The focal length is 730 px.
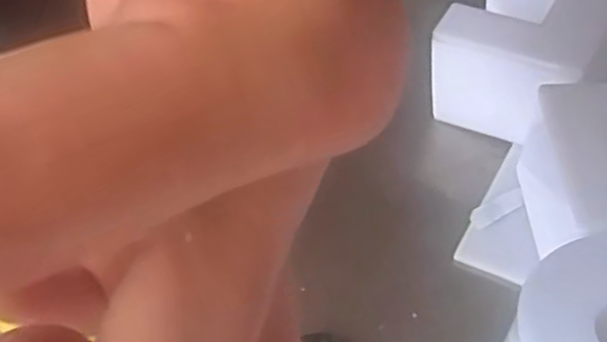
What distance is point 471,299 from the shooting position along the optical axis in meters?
0.24

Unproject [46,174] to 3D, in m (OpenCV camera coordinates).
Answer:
(-0.021, 0.001, 0.064)

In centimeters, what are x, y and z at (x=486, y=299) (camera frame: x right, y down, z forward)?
(6.1, 4.3, 23.5)

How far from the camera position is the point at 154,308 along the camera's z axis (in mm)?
92

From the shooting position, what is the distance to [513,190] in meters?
0.26

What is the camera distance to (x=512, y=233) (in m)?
0.25

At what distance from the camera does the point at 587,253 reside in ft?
0.66

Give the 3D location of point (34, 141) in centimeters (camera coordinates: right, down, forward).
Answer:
(-2.2, -0.2, 6.4)

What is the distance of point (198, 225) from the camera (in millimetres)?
93

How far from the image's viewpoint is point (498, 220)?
0.26m

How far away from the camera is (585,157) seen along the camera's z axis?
22.1 centimetres

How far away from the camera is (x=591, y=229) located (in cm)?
20.9
